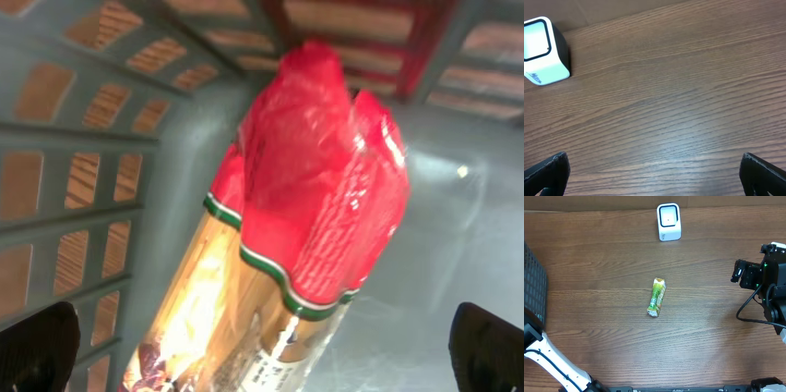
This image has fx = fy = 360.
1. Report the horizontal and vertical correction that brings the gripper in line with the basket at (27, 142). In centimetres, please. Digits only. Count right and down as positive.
[-7, -4]
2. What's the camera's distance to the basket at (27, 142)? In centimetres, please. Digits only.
11
